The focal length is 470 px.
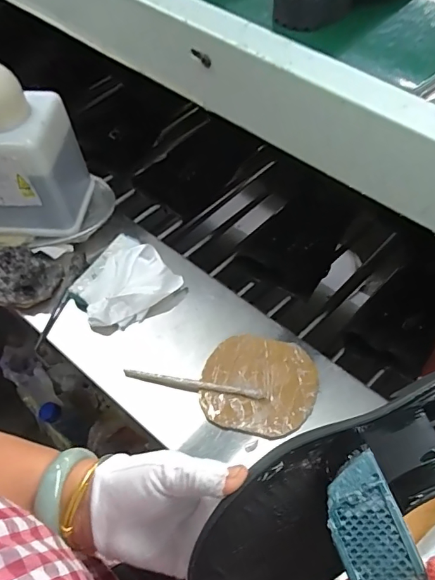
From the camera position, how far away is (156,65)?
0.590 metres

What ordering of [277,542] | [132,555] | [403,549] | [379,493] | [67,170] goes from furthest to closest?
1. [67,170]
2. [132,555]
3. [277,542]
4. [379,493]
5. [403,549]

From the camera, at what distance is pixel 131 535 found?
0.275 m

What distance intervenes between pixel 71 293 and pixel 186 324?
178 millimetres

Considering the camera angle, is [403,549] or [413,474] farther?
[413,474]

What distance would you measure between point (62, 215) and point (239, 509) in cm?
63.1

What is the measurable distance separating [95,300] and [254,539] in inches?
20.43

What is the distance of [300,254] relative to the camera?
2.482ft

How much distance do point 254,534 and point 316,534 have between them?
1.39 inches

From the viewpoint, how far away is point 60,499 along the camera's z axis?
291 millimetres

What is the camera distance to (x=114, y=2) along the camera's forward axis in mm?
574

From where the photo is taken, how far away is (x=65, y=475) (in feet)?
1.000

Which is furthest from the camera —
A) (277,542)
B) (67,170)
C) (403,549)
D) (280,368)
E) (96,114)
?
(96,114)

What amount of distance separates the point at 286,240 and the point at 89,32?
366 millimetres

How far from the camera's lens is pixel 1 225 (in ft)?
2.647

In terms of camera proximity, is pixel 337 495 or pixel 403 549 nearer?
pixel 403 549

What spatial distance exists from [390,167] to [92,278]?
46.5 centimetres

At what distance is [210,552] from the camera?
0.794 feet

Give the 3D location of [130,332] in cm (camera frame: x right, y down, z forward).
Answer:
(-12.6, 7.1, 70.5)

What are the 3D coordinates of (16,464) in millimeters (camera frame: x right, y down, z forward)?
(-136, 122, 316)

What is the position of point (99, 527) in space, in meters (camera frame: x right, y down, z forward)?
(-0.073, 0.150, 0.278)

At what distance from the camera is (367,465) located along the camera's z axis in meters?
0.233

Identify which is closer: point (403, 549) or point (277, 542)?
point (403, 549)
